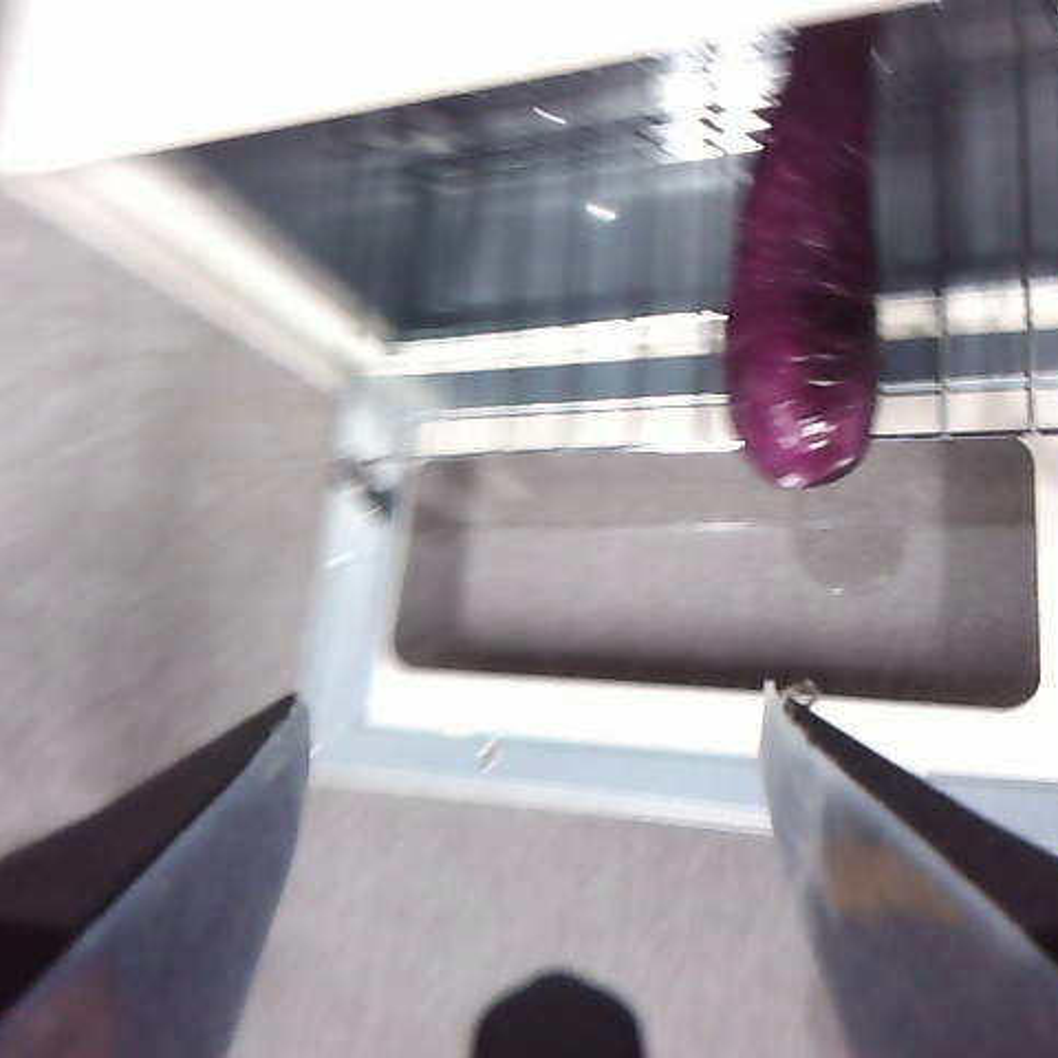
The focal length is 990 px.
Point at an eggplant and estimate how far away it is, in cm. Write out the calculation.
Position in the image: (807, 287)
Endpoints: (735, 251), (876, 252)
Span in pixels = √((876 − 735)² + (252 − 251)²) = 141 px
Actual span ≈ 3.7 cm
Depth = focal length × actual span ÷ span in pixels = 990 × 3.7 ÷ 141 = 26.0 cm
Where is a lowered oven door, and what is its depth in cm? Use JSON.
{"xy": [728, 739], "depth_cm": 31.4}
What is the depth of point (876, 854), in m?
0.10
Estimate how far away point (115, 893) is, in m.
0.08
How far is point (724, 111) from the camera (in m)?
0.38
